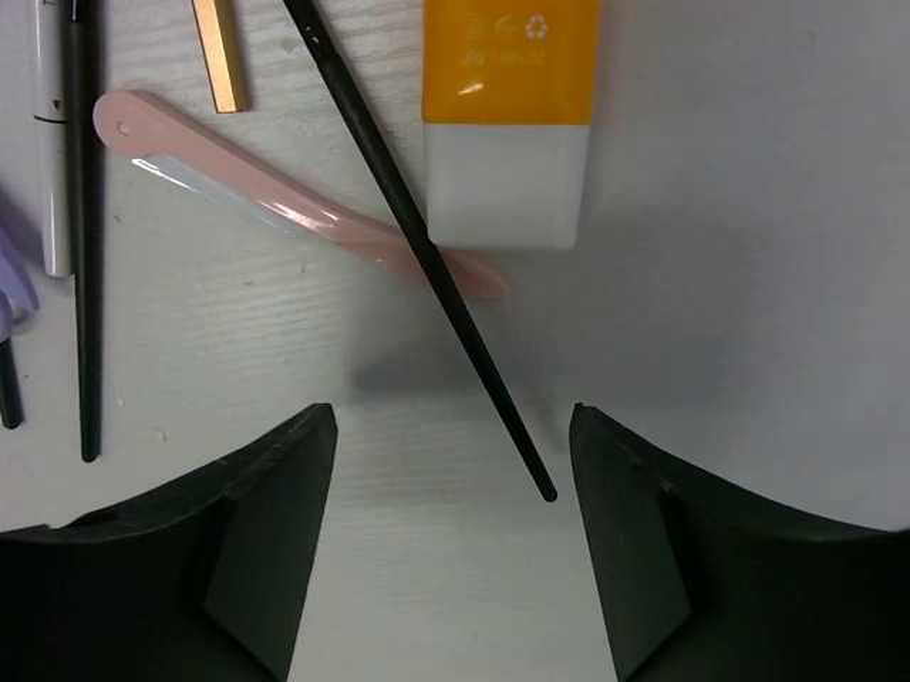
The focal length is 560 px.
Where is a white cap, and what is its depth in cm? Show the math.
Pixel: (504, 183)
Edge pixels: (428, 186), (581, 188)
Span in the image = √((581 - 428)² + (188 - 186)²) = 153 px
Physical span ≈ 3.3 cm
Depth = focal length × physical span / span in the image = 560 × 3.3 / 153 = 12.1 cm
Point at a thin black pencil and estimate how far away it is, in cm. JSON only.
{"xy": [339, 81], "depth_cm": 12.2}
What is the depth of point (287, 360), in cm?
15.7
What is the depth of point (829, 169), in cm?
12.8
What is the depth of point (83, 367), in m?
0.157
